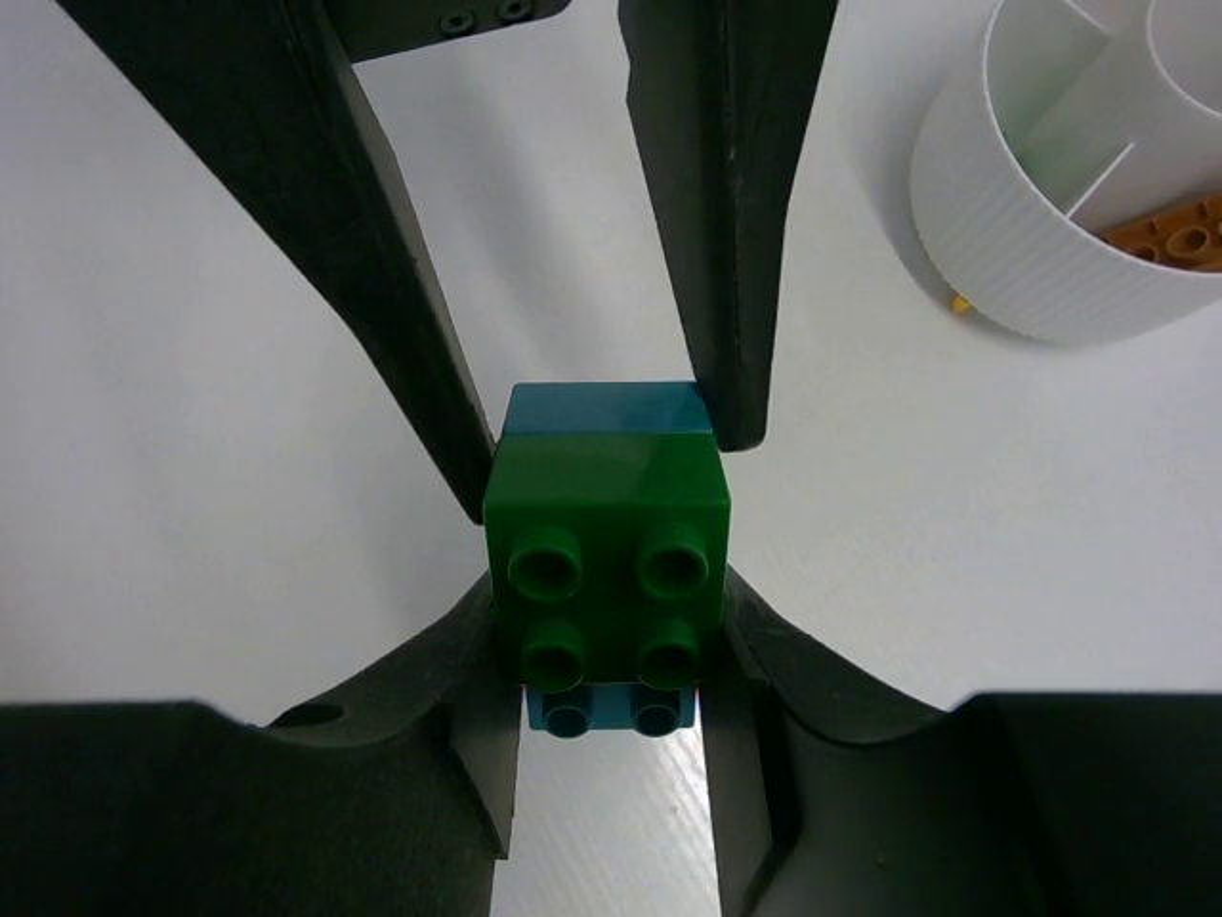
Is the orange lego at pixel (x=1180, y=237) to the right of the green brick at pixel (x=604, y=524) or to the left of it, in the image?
Right.
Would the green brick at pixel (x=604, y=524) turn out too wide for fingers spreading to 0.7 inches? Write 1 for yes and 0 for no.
1
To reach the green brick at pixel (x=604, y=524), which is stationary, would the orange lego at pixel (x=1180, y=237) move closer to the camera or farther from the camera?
Closer.
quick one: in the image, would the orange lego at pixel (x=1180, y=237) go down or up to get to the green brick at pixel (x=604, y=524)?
Down.
